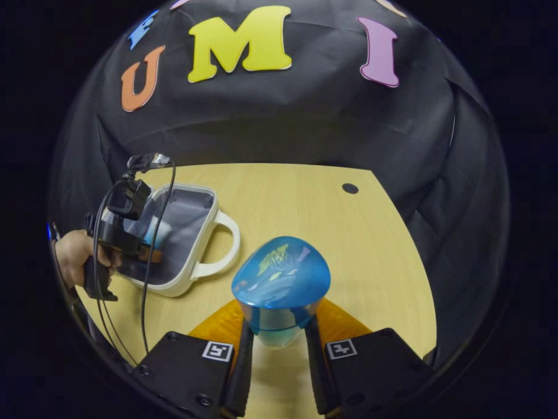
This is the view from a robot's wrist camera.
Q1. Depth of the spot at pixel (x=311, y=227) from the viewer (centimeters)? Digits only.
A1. 47.5

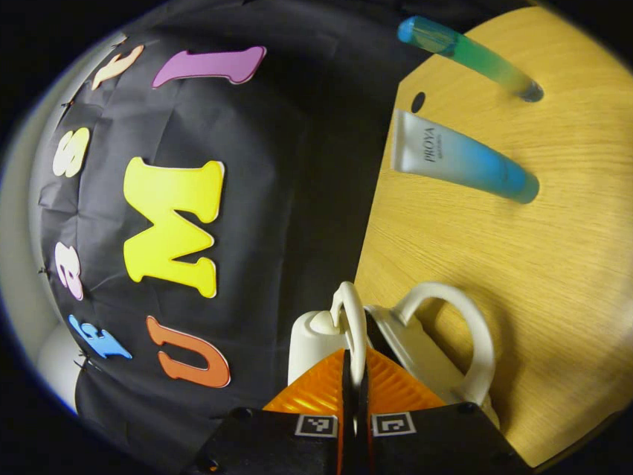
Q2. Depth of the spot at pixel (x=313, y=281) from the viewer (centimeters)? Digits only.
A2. 53.1

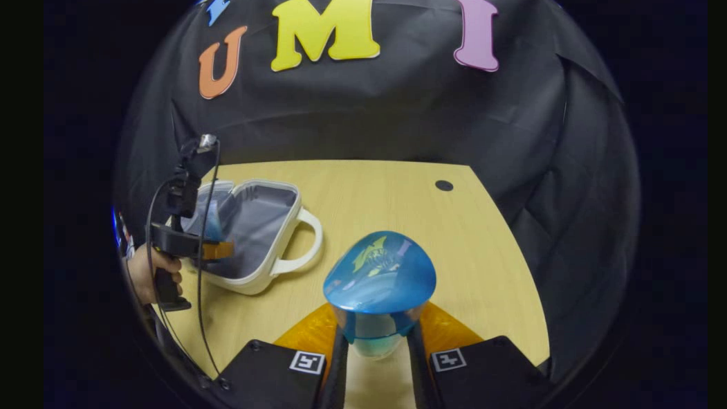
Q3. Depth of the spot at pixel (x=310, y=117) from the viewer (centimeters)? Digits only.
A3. 67.4

